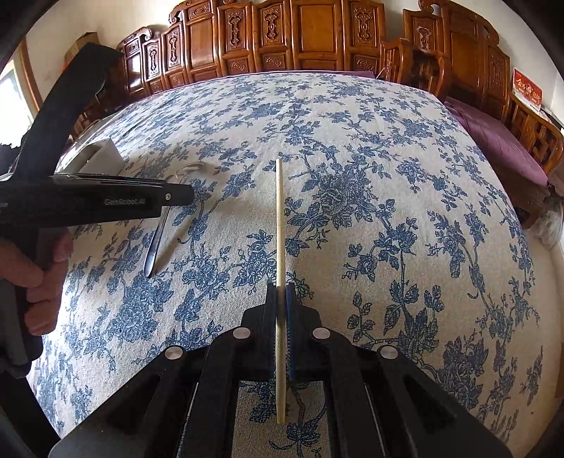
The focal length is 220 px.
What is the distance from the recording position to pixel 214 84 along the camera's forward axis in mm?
473

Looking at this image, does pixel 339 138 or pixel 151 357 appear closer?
pixel 151 357

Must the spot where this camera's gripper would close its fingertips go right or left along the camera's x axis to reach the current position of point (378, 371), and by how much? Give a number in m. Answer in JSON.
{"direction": "right", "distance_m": 0.030}

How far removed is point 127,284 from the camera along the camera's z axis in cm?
14.3

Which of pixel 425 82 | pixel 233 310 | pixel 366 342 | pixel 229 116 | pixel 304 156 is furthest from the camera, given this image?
pixel 425 82

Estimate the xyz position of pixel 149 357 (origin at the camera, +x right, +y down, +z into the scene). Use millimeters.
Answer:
(-88, 80, 110)

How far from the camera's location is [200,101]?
385mm

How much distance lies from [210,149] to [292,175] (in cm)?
11.9

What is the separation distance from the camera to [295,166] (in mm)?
200

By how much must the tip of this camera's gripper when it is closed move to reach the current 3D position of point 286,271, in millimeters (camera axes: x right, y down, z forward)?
(2, -15, 10)

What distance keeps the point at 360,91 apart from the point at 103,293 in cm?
49.6

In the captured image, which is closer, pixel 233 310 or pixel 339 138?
pixel 233 310

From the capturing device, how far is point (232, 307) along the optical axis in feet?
0.421

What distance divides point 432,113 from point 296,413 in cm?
46.5

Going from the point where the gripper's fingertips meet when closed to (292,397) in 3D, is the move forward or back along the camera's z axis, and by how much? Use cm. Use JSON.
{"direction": "back", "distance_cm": 3.5}

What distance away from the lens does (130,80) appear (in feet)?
3.600

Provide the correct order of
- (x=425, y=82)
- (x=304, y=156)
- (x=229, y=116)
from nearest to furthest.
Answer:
1. (x=304, y=156)
2. (x=229, y=116)
3. (x=425, y=82)

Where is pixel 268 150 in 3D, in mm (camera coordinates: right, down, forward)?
(-13, -95, 222)

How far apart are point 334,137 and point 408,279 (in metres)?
0.176

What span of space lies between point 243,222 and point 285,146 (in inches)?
4.36

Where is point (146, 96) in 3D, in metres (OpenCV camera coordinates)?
(-1.048, -1.105, 1.175)

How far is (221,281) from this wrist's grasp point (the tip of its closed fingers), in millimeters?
42

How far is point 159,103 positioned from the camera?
0.471 m

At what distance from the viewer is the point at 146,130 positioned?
1.113 ft

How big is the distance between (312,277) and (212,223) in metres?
0.090

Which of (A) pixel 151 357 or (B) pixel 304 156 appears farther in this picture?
(B) pixel 304 156

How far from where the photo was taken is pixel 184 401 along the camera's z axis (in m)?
0.048
